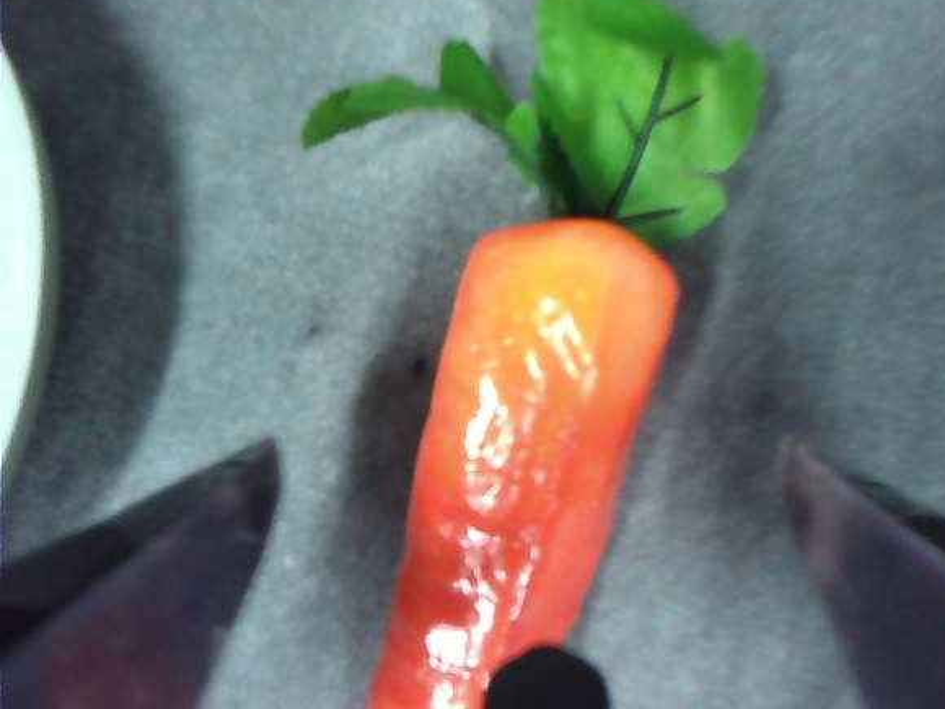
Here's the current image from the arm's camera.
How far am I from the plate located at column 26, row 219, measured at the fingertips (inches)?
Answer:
4.2
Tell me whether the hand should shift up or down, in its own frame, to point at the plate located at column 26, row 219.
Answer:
up
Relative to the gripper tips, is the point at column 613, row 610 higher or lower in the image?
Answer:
lower
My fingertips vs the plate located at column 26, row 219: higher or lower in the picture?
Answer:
lower
